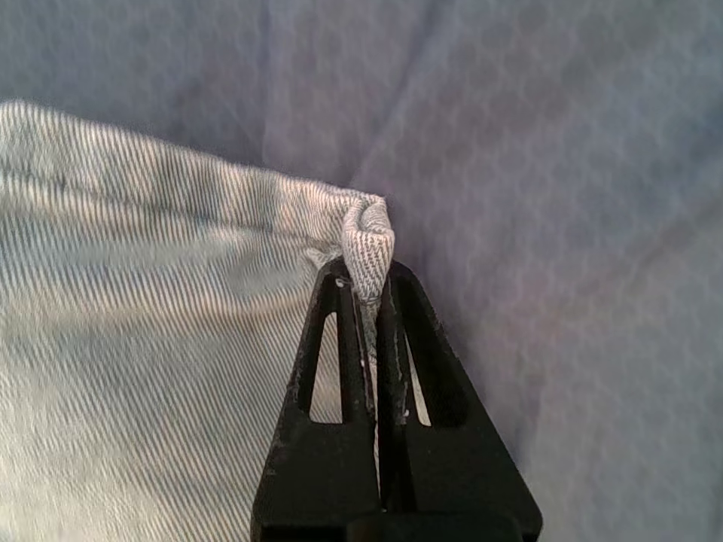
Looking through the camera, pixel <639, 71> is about 11.9 centimetres away.
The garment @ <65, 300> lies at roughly 11.4 centimetres from the camera.
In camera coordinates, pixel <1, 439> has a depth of 12.7 centimetres.
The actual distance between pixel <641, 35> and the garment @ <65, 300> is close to 15.1 centimetres.
